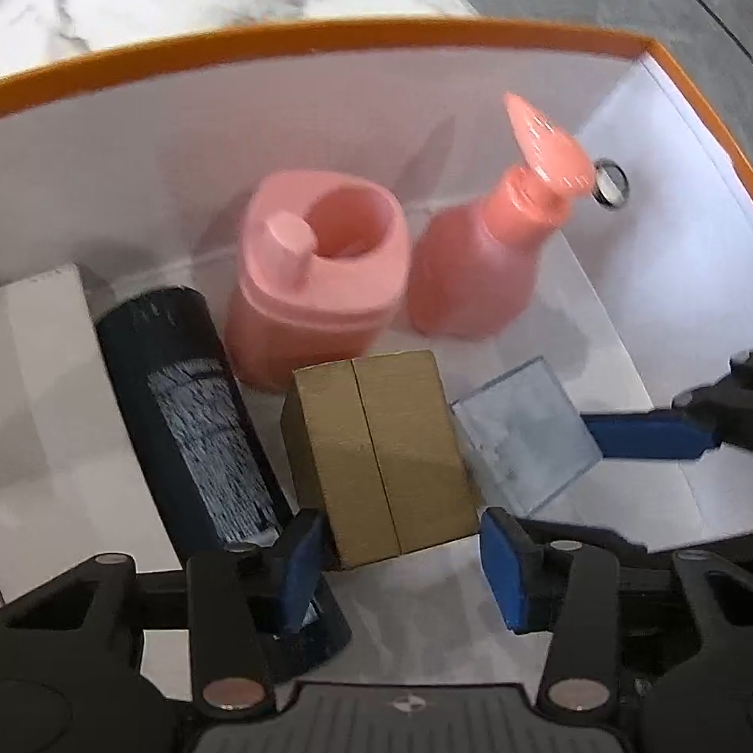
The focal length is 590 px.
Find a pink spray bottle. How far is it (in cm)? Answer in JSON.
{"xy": [484, 267], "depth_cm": 21.4}
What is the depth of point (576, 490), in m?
0.25
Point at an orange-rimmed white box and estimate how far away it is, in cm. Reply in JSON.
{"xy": [247, 35], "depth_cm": 13.1}
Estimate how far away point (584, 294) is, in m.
0.29
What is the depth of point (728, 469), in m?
0.25
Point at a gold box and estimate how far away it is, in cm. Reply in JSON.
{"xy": [382, 454], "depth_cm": 16.8}
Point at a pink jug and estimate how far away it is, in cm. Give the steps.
Position in the image: (320, 273)
Edges: (237, 272), (404, 296)
Apparent size = sqrt((404 - 237)^2 + (296 - 272)^2) = 169 px
Real size: about 5.0 cm
Depth = focal length * real size / apparent size = 590 * 5.0 / 169 = 17.5 cm
